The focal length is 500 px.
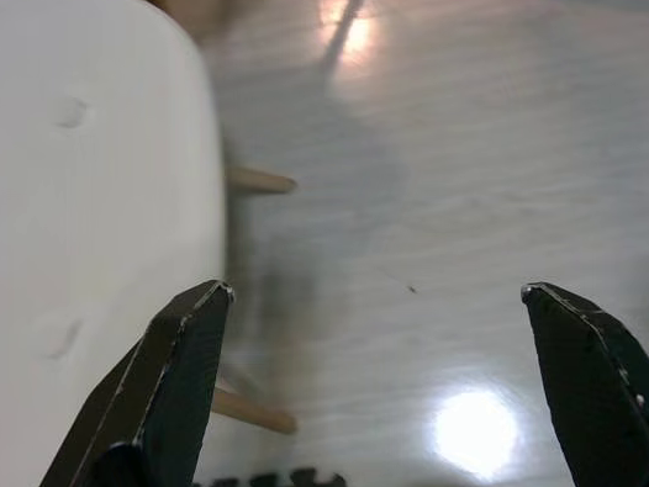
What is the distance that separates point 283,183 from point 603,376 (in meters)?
0.725

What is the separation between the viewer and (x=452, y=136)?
79.1 centimetres

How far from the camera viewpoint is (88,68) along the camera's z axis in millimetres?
412

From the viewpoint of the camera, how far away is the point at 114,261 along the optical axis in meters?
0.362

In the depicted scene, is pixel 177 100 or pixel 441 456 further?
pixel 441 456

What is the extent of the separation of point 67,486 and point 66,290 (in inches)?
13.11

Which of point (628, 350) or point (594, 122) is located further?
point (594, 122)

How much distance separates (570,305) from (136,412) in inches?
3.01

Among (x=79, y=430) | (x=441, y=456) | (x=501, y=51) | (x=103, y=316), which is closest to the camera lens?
(x=79, y=430)

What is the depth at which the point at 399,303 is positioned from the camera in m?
0.735

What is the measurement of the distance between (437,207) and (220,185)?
462 mm

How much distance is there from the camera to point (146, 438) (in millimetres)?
68

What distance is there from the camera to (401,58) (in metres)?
0.818

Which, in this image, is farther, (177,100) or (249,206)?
(249,206)

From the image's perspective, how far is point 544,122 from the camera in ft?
2.552

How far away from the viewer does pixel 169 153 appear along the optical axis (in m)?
0.380

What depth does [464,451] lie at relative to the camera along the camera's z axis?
0.650 m

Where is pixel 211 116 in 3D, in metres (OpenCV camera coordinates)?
(-0.088, -0.099, 0.394)

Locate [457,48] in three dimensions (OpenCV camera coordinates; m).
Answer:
(0.218, -0.321, 0.809)

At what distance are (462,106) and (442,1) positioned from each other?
189mm

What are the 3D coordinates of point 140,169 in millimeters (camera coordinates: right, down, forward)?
(-138, -55, 381)

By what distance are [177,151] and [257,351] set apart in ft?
1.445

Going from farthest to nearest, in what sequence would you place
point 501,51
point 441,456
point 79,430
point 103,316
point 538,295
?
point 501,51, point 441,456, point 103,316, point 538,295, point 79,430
